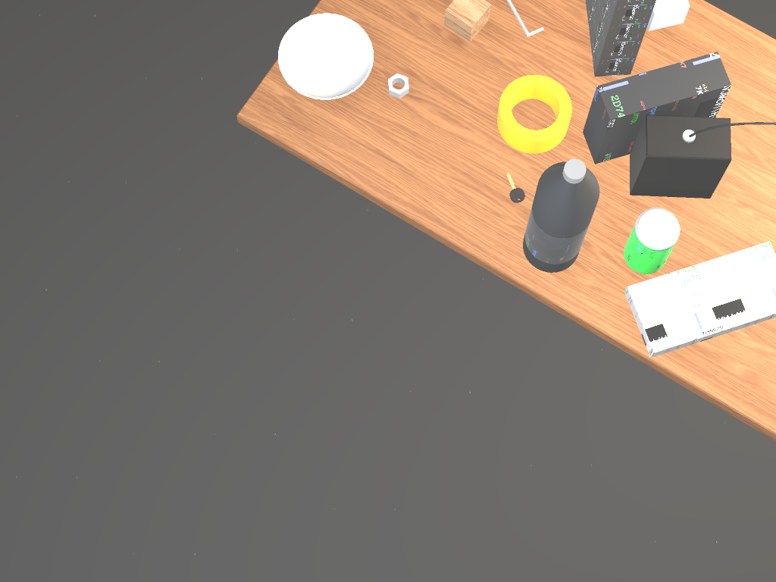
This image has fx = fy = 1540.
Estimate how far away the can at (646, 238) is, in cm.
231.0
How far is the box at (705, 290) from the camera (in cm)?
234.1
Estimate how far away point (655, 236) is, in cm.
226.3
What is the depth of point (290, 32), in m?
2.462
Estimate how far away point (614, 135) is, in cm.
233.4
